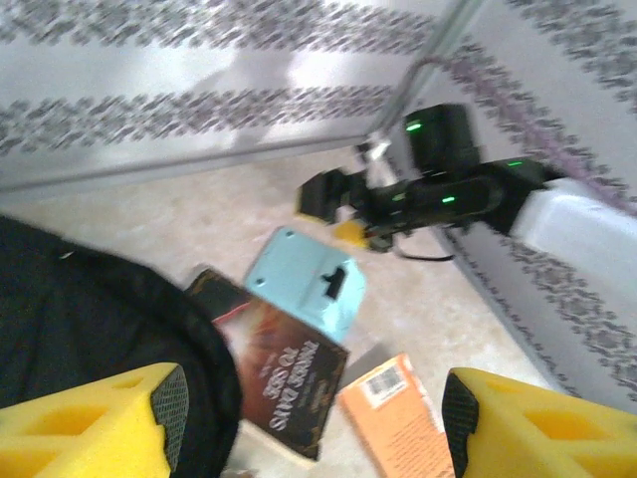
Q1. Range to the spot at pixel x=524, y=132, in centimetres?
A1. 61.6 centimetres

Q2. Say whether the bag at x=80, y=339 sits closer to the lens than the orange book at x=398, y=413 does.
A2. yes

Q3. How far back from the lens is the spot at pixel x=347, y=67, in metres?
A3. 0.618 metres

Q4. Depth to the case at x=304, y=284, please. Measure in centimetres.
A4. 49.8 centimetres

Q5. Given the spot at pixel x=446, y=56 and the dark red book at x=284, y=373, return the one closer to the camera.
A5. the dark red book at x=284, y=373

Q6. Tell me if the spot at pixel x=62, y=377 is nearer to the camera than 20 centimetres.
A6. no

